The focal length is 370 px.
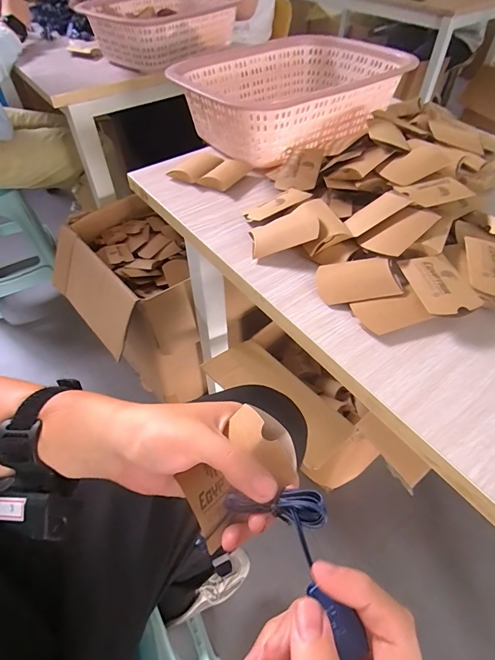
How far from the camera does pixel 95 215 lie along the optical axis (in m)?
0.997

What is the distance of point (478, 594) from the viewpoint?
807mm

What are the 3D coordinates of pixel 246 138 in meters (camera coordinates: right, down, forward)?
(-0.001, -0.283, 0.552)

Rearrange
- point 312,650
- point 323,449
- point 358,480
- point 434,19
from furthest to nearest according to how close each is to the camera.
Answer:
point 434,19 → point 358,480 → point 323,449 → point 312,650

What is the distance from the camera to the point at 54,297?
143.0cm

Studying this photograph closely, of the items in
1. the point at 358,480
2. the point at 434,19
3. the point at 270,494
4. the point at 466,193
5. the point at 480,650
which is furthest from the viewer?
the point at 434,19

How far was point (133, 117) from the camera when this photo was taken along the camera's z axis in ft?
3.296

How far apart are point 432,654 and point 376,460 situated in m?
0.405

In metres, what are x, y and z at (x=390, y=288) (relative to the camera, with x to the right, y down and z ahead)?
(0.151, -0.043, 0.395)

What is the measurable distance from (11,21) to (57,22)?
23.8 centimetres

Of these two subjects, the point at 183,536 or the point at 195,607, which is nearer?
the point at 183,536

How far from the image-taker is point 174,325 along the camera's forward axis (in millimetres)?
830

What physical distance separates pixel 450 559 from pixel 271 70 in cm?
112.6

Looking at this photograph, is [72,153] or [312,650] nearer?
[312,650]

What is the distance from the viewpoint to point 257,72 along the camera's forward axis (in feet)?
2.344

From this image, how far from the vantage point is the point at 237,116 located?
53.3 cm

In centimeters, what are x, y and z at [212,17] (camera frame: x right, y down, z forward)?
(-8.5, -76.3, 91.2)

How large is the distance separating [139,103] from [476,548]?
1.356 metres

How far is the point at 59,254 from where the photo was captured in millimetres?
969

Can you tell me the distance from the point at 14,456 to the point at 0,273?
5.254 ft

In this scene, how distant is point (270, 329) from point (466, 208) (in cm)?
49.6

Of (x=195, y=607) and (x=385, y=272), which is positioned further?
(x=195, y=607)

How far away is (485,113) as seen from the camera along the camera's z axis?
1.909 meters
